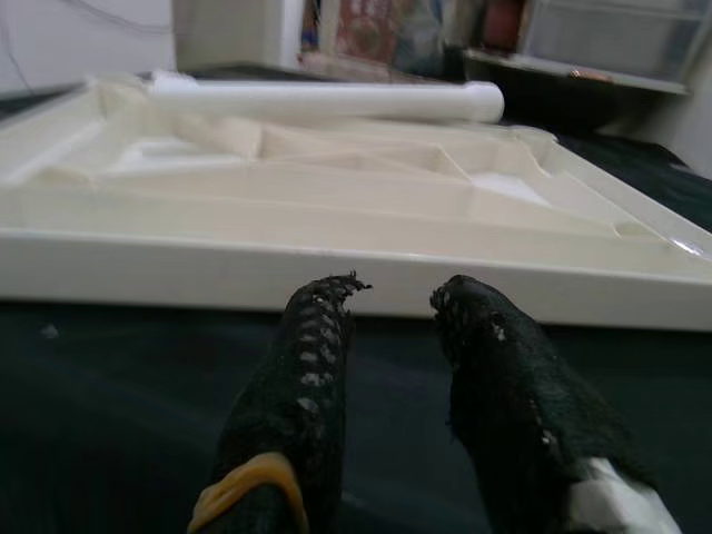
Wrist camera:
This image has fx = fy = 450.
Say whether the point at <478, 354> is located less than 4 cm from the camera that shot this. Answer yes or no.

No

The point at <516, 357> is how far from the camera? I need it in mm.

66 mm

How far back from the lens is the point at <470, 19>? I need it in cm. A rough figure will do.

103 cm

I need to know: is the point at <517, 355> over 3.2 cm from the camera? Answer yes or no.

Yes

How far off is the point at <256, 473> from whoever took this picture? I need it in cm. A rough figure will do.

5 cm

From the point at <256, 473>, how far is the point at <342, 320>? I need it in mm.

33 mm

